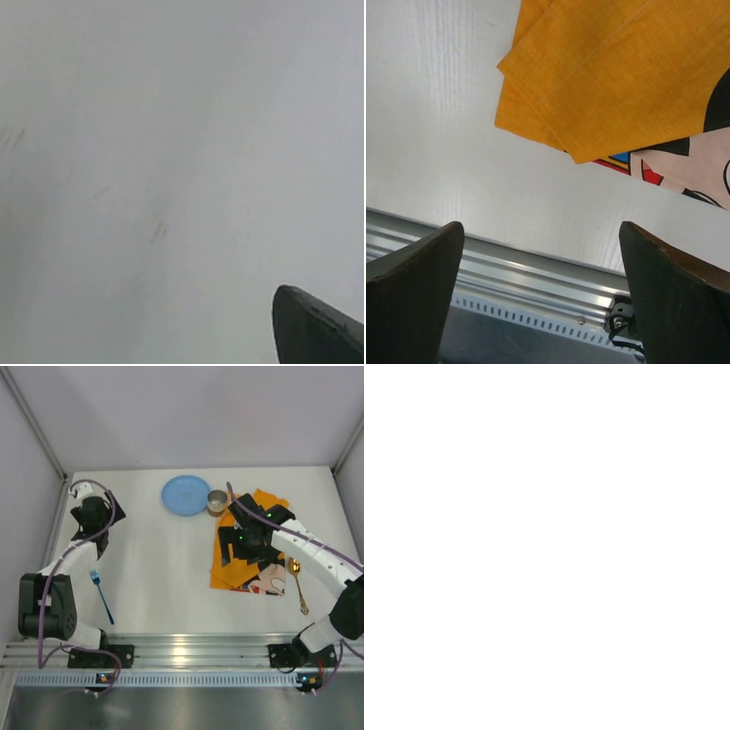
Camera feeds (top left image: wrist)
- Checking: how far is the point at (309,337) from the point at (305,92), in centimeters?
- About 24.8 centimeters apart.
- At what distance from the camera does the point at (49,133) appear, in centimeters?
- Close to 29.1 centimeters.
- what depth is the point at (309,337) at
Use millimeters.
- It's 125 millimeters away.
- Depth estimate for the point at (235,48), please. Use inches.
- The point at (235,48) sits about 13.7 inches away.
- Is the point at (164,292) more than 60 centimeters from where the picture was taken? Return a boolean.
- false
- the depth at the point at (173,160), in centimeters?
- Looks like 30.9 centimeters.
